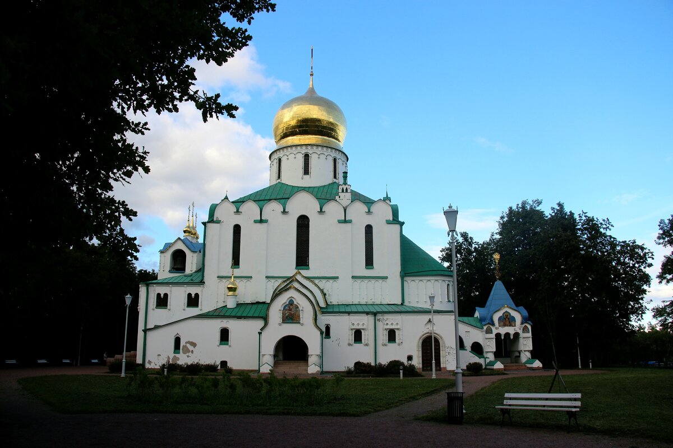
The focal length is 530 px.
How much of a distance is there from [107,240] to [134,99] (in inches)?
106

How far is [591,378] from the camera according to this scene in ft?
73.4

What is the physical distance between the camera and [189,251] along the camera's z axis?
35250 millimetres

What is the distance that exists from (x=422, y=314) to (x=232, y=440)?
20915 mm

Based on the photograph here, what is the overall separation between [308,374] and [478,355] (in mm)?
10390

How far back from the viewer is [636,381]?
63.6ft

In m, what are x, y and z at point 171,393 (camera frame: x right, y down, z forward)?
(-4.42, 4.55, 14.14)

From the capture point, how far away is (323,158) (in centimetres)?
3809

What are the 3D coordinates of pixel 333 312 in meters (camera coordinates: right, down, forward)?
(-0.17, 4.86, 29.06)

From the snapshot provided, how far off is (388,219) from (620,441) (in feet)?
80.5

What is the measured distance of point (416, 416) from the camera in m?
11.6

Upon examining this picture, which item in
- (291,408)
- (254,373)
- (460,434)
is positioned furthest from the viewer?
(254,373)

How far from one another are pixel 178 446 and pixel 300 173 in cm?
3018

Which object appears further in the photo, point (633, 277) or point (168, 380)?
point (633, 277)

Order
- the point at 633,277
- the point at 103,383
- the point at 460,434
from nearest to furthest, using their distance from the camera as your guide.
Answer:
the point at 460,434 → the point at 103,383 → the point at 633,277

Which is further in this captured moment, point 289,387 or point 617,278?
point 617,278

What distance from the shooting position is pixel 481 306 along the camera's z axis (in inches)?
1730

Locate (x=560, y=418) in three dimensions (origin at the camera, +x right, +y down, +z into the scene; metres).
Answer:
(4.75, 4.12, 11.20)

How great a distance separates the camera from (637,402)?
13.3 m

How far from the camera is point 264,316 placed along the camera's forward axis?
2894 centimetres

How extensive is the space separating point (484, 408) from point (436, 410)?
1.22m

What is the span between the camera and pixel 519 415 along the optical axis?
460 inches

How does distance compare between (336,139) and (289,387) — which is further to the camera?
(336,139)
